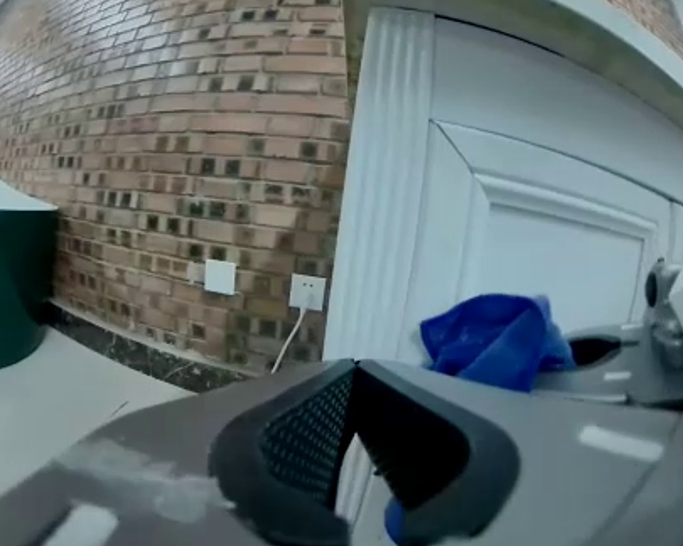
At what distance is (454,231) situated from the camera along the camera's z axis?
152 millimetres

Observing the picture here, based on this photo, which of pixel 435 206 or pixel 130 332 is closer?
pixel 435 206

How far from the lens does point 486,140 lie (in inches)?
5.48

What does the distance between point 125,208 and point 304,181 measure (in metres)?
0.590

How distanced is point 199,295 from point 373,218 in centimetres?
67.6

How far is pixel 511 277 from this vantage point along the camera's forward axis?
0.526ft

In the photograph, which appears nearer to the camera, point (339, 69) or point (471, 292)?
point (471, 292)

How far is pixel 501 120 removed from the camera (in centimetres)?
13.6

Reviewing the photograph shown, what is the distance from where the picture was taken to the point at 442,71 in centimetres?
13.2

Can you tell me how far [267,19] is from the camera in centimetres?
49.9

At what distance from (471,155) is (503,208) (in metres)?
0.043

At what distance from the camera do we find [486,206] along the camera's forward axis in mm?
150

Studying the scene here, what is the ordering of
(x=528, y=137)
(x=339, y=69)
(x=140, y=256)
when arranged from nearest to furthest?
(x=528, y=137)
(x=339, y=69)
(x=140, y=256)

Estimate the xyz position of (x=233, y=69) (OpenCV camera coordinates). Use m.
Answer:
(-0.308, -0.551, 0.539)

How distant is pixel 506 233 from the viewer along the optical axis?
0.507 feet

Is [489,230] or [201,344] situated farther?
[201,344]

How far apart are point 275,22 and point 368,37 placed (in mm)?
687

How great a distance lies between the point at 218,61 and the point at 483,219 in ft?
2.674

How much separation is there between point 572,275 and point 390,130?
0.584 ft

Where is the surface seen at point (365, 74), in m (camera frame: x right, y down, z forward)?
(0.015, -0.129, 0.136)

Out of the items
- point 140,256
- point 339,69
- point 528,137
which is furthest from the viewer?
point 140,256

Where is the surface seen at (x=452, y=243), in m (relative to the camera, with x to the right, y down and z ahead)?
(0.071, -0.018, 0.154)

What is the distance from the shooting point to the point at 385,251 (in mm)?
157
